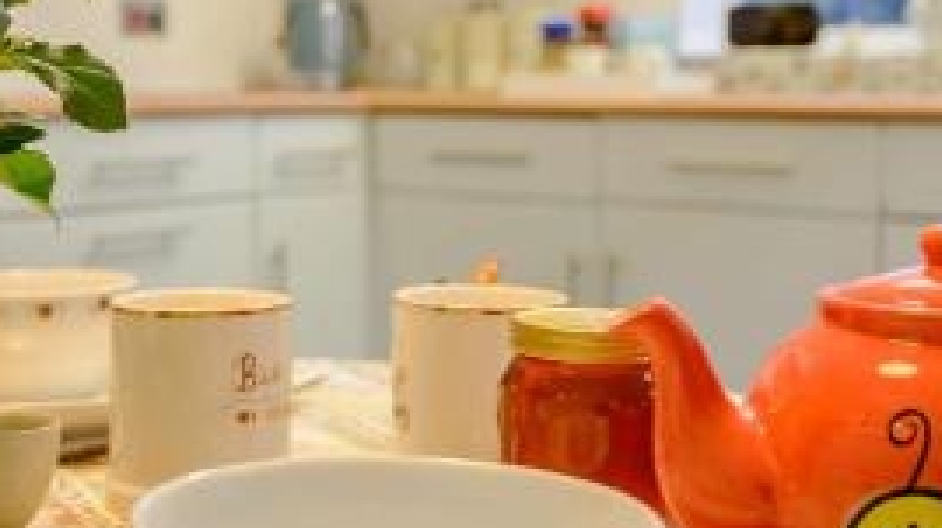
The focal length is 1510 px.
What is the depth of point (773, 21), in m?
3.10
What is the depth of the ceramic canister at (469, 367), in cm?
84.5
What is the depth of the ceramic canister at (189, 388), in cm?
79.1
